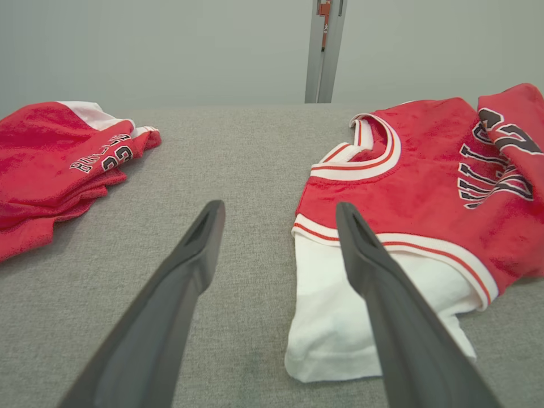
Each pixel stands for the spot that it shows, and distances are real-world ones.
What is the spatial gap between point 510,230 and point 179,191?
26.5cm

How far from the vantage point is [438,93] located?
774 millimetres

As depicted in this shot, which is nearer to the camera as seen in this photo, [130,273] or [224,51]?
[130,273]

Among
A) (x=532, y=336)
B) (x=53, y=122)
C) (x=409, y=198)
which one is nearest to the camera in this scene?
(x=532, y=336)

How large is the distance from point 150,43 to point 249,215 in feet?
1.989

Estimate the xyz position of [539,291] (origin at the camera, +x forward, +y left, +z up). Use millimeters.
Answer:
(195, -194, -64)

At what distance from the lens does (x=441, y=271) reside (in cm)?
16.9

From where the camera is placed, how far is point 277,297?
0.614 feet

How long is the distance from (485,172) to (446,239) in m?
0.145

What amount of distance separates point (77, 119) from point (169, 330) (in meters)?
0.356

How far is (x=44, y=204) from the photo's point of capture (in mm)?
209

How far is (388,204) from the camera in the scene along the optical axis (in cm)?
24.2

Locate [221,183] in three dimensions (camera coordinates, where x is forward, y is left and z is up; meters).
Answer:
(0.267, 0.049, 0.020)

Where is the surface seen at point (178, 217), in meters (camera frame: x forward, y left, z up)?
(0.233, 0.079, -0.012)

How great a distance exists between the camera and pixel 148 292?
6.8 centimetres

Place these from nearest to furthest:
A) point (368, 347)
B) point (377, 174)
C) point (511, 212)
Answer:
point (368, 347) → point (511, 212) → point (377, 174)

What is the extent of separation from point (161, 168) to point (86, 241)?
0.338 feet

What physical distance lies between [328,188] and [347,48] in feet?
1.908

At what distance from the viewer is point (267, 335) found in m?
0.171

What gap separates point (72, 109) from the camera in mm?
316

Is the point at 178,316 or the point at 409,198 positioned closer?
the point at 178,316

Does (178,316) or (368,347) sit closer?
(178,316)

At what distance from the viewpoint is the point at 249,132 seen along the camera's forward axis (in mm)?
348
